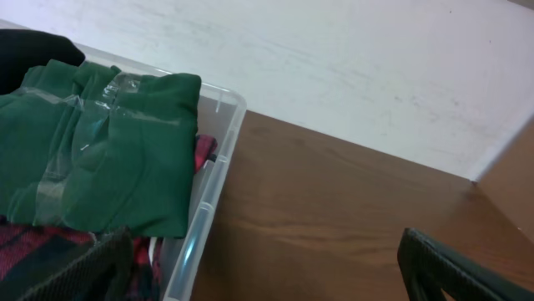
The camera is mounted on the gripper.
What's the distance from my viewpoint to the green cloth near (98, 130)?
about 17.1 centimetres
From the wrist camera view, is the green cloth near (98, 130) on the gripper's left side? Return a boolean.
true
Forward distance along the approach axis, fingertips to the container near (221, 104)?
about 22.8 centimetres
If the jaws kept going straight ahead, would they pass within 2 centimetres of the container near (221, 104)? Return a boolean.
false
by how far is the green cloth near (98, 130) above or below the gripper axis in the wrist cam image
1.1 centimetres up
